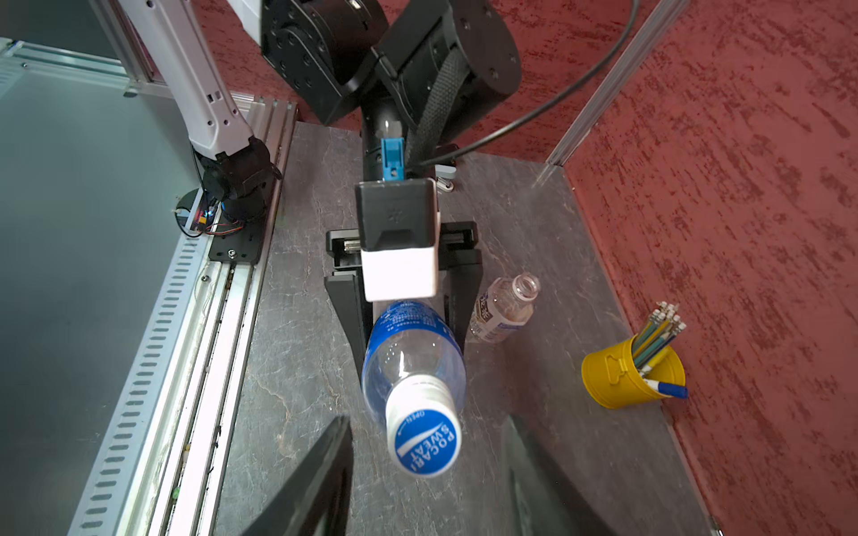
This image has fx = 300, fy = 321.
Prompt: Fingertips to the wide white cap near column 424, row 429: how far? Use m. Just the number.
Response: 0.018

